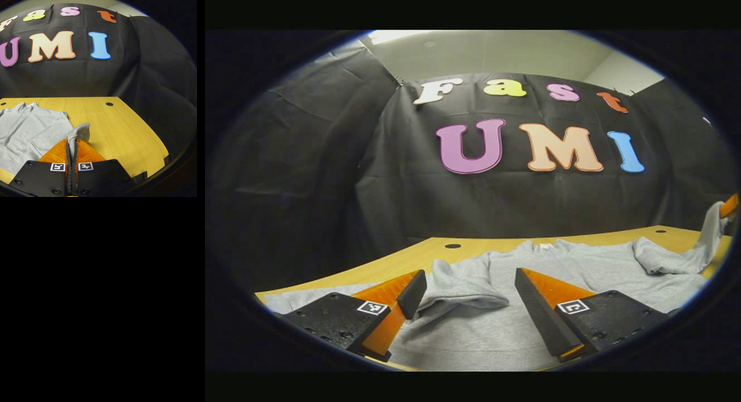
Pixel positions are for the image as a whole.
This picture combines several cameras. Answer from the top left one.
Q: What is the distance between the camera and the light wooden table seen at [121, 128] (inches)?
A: Approximately 15.2 in.
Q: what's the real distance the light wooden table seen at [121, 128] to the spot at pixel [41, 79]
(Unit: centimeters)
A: Approximately 67.5 cm.
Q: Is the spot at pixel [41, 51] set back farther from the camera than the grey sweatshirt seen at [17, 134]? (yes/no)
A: Yes.
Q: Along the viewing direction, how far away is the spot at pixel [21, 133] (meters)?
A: Approximately 0.226 m.
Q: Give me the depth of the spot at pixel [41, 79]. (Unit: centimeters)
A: Approximately 57.6 cm.
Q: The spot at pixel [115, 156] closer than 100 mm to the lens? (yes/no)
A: No.
